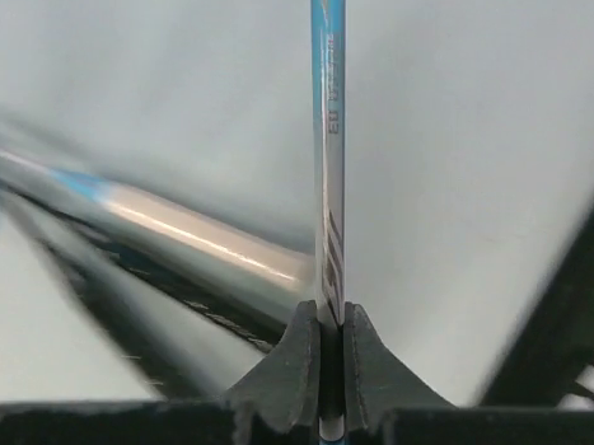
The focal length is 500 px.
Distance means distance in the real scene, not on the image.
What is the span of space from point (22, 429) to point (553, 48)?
1.541 feet

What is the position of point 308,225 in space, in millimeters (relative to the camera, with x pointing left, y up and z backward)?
(-9, -3, -397)

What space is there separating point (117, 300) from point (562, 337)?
0.343m

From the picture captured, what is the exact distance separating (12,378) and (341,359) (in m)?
0.394

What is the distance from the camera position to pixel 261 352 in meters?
0.383

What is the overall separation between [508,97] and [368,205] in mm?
148

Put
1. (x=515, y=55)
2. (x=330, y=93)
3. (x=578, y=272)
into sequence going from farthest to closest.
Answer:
(x=515, y=55)
(x=578, y=272)
(x=330, y=93)

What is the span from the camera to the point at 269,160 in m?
0.411

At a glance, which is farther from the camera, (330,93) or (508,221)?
(508,221)

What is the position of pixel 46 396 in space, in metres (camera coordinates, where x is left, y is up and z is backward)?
(0.196, -0.136, -0.396)

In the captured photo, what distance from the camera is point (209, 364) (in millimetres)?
385

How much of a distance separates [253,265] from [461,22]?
268mm

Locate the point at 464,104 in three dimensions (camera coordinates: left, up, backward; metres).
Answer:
(-0.139, 0.097, -0.407)

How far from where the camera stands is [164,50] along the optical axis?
0.442 metres

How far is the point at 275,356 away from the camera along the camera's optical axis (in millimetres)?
99

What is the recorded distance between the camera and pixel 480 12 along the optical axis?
422 mm

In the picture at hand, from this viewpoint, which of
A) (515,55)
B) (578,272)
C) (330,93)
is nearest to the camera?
(330,93)

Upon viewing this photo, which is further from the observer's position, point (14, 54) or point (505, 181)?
point (14, 54)

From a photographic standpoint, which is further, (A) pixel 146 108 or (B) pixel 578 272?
(A) pixel 146 108

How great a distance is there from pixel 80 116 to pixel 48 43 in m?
0.074

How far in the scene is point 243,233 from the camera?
0.404 metres

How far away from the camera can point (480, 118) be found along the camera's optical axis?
15.88 inches

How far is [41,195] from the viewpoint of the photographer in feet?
1.396
